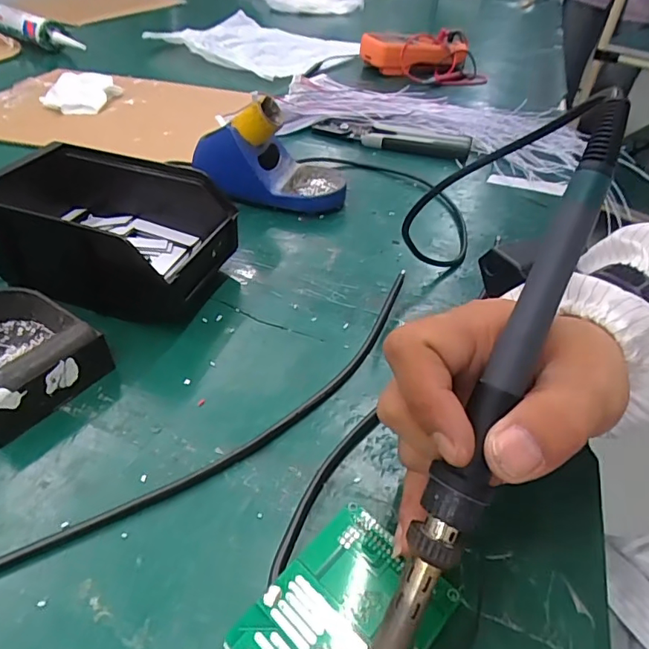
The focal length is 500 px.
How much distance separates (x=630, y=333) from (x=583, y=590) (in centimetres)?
11.7

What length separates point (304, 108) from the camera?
2.057 feet

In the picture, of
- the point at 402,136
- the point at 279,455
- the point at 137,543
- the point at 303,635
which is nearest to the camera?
the point at 303,635

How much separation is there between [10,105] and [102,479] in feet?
1.92

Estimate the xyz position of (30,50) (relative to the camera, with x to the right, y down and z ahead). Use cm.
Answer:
(-49.6, -46.2, 79.3)

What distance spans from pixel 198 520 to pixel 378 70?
78.4 centimetres

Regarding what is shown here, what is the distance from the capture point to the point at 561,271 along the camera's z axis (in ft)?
0.62

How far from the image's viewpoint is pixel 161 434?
284 mm

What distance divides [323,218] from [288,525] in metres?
0.30

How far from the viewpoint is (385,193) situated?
51.6 cm

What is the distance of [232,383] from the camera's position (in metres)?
0.32

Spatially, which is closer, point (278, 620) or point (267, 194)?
point (278, 620)

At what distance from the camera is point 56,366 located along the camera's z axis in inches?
11.05

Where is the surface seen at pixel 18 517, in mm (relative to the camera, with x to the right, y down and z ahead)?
(-149, 94, 243)

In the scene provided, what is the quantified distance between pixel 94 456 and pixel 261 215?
0.28 metres

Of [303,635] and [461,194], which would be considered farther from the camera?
[461,194]

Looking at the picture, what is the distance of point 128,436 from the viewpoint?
28.2cm

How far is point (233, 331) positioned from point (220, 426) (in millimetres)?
80

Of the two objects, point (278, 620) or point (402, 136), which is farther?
point (402, 136)

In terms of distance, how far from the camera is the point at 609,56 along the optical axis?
1626 millimetres

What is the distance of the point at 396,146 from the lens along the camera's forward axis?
60.2 cm

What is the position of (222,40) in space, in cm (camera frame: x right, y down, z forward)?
(-18.3, -51.0, 86.1)

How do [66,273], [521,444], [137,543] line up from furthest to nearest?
[66,273], [137,543], [521,444]
